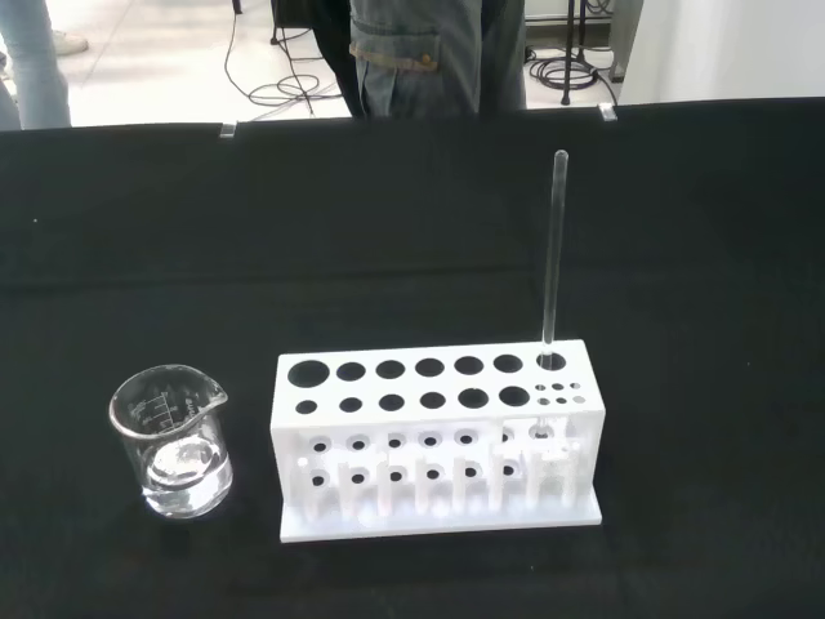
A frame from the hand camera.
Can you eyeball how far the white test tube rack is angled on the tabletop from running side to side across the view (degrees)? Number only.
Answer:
3
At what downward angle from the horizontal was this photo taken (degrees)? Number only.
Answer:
41
